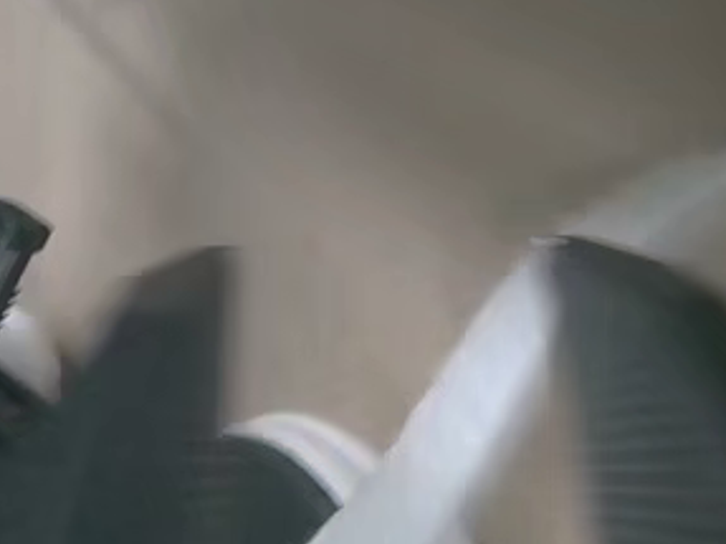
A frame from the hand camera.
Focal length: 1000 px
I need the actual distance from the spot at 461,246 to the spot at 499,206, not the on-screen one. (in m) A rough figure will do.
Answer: Around 0.01 m.
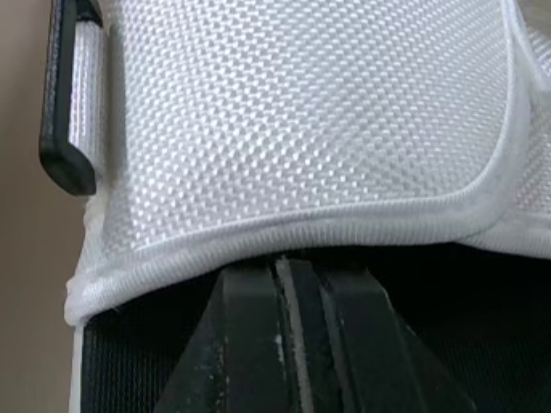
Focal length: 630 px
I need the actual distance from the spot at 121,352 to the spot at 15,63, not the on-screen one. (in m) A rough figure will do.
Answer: Around 0.11 m.
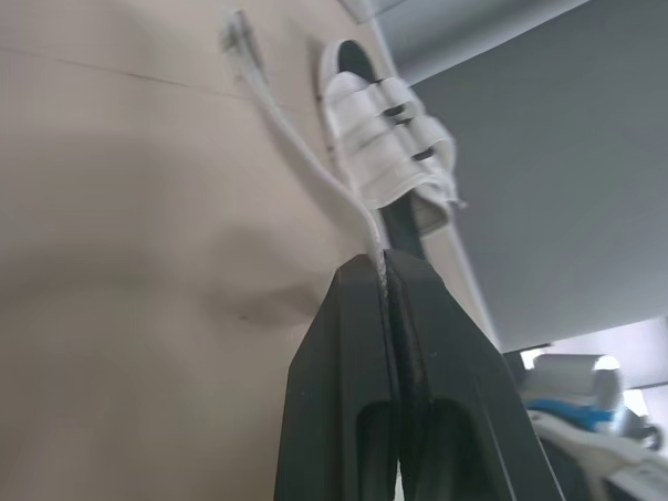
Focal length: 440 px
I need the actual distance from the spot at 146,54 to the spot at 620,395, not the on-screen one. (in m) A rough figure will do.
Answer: Around 0.32 m.
